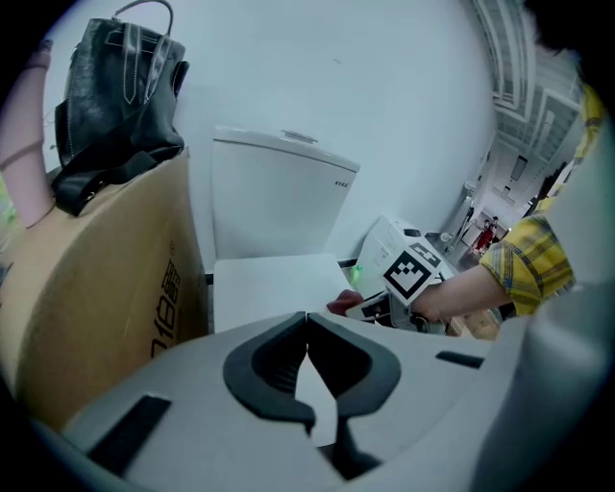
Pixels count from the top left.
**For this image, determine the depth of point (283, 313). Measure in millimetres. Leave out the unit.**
292

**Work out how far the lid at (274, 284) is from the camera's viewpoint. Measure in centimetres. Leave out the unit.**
33.3

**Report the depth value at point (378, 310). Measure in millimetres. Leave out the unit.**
221

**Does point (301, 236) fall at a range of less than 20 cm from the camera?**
no

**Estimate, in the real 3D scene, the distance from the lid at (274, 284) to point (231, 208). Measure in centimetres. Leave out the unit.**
20.2

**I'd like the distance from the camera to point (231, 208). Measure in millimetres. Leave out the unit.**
294

